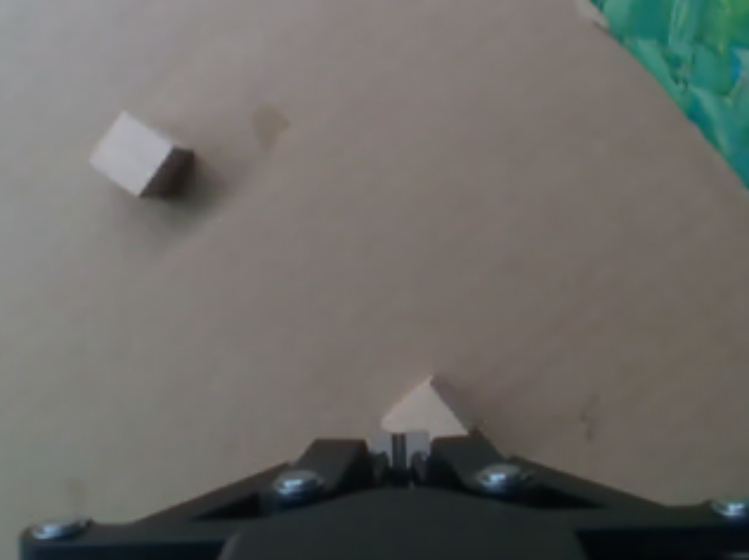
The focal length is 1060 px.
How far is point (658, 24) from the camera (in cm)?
33.9
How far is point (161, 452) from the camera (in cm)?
34.3
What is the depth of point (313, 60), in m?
0.34
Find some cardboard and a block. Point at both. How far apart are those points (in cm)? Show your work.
Cardboard: at (57, 346), depth ≈ 34.9 cm
Block: at (140, 159), depth ≈ 32.9 cm
Gap across the image ≈ 6.9 cm
Depth gap = 34.9 − 32.9 = 2.0 cm
Total distance = √(gap across the image² + depth gap²) = √(6.9² + 2.0²) = 7.2 cm
